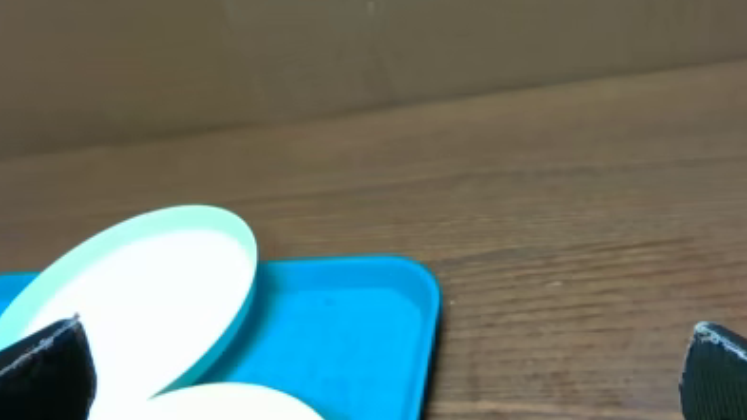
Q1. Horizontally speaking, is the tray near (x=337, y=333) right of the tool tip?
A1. Nope.

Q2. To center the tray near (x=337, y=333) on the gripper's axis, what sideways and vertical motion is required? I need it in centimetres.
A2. 2.9 cm to the left, 19.3 cm down.

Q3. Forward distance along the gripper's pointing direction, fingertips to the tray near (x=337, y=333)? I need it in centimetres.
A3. Approx. 21.2 cm.

